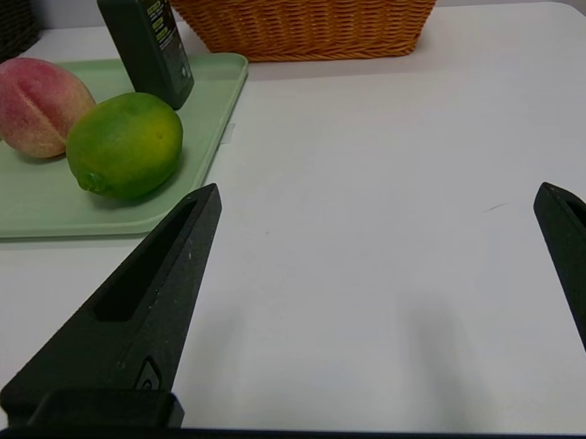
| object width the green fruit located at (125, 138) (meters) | 0.075 |
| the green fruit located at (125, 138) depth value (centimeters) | 24.8 |
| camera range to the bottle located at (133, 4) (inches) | 12.2 |
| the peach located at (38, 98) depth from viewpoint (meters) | 0.289 |
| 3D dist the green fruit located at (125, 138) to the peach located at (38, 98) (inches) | 3.9 |
